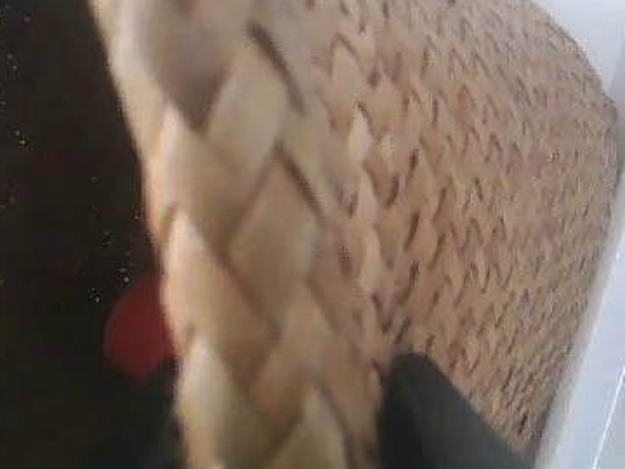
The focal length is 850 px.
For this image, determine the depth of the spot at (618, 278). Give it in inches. Its depth is about 10.5 in.
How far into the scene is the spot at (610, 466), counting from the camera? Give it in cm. Roughly 26.8 cm from the viewpoint.
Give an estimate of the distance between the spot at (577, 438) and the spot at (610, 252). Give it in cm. I'd say 5.9 cm.
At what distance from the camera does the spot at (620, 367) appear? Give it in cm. The spot at (620, 367) sits about 26.7 cm away.
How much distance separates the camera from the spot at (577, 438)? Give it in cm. Estimated at 27.3 cm.
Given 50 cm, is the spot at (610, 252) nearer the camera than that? yes
